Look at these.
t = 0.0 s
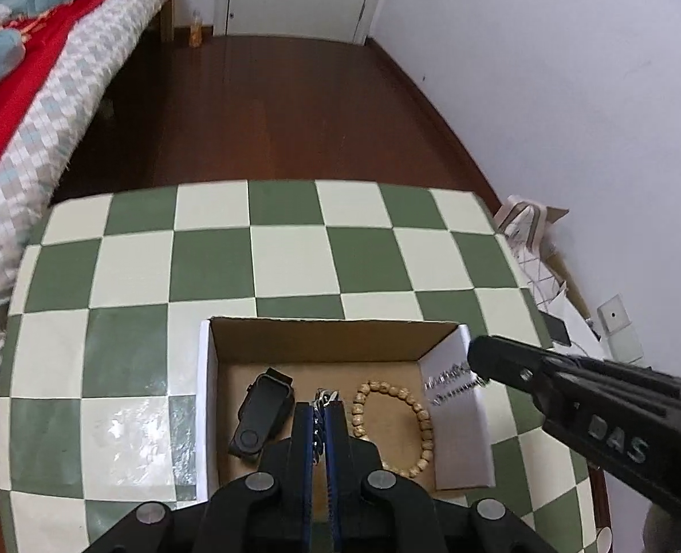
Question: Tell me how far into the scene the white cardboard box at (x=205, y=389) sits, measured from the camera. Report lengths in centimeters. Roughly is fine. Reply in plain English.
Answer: Depth: 17 centimeters.

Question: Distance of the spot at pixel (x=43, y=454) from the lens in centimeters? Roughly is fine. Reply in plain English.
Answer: The spot at pixel (x=43, y=454) sits about 17 centimeters away.

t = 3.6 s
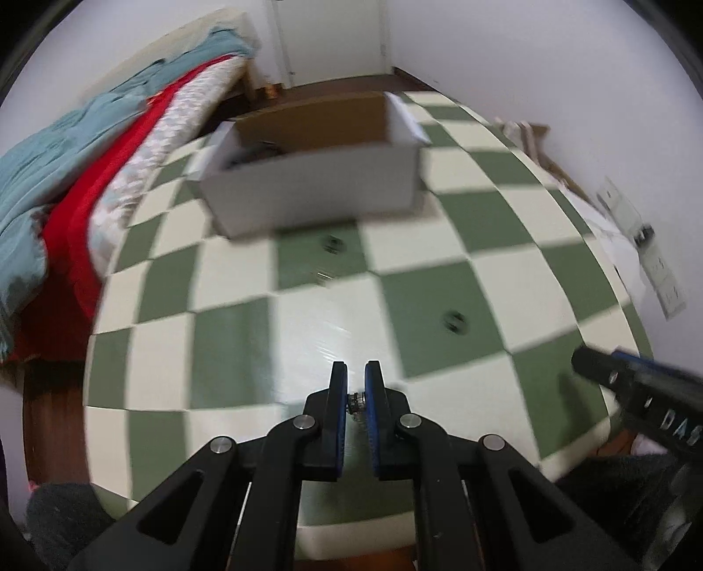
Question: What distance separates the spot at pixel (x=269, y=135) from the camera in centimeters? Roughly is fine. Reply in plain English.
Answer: 25 centimeters from the camera.

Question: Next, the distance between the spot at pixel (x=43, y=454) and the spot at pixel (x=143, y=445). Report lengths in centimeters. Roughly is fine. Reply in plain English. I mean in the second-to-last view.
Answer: The distance is about 9 centimeters.

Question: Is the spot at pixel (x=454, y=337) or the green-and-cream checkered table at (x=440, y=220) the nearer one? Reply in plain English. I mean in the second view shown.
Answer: The spot at pixel (x=454, y=337) is nearer the lens.

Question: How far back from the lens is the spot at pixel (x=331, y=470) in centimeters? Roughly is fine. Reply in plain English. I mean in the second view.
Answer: The camera is 6 centimeters from the spot at pixel (x=331, y=470).

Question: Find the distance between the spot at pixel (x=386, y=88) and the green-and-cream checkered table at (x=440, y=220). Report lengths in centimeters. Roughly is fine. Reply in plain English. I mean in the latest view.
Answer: approx 190 centimeters

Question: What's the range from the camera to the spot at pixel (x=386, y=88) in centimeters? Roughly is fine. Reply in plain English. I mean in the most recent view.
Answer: It's about 148 centimeters away.

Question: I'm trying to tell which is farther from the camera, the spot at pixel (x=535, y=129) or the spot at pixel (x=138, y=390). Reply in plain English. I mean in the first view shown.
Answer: I think the spot at pixel (x=535, y=129).

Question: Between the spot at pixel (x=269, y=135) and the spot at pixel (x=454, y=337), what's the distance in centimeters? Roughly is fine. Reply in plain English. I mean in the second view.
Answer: The distance is about 27 centimeters.

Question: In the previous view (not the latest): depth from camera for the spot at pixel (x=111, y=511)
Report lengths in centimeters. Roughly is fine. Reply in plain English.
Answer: Roughly 17 centimeters from the viewpoint.

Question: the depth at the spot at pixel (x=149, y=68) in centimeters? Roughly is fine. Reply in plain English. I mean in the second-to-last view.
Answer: The spot at pixel (x=149, y=68) sits about 129 centimeters away.

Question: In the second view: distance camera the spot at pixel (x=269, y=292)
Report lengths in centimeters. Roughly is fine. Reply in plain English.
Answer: Looks like 19 centimeters.

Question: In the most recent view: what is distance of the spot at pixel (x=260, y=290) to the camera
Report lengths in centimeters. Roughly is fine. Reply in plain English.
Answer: 19 centimeters.

